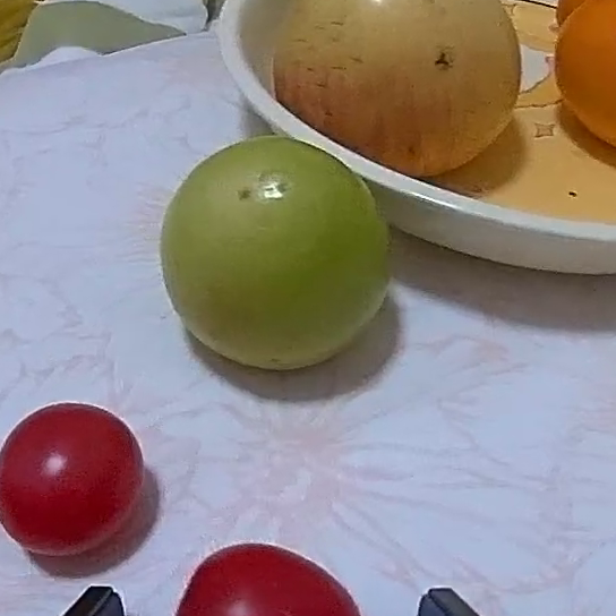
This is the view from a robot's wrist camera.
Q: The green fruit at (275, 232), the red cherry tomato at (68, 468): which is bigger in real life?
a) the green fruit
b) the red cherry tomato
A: a
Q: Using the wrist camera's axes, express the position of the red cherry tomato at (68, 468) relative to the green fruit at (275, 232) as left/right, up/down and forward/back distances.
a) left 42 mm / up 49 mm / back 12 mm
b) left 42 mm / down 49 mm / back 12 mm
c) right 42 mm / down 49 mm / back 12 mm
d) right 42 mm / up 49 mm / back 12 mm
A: b
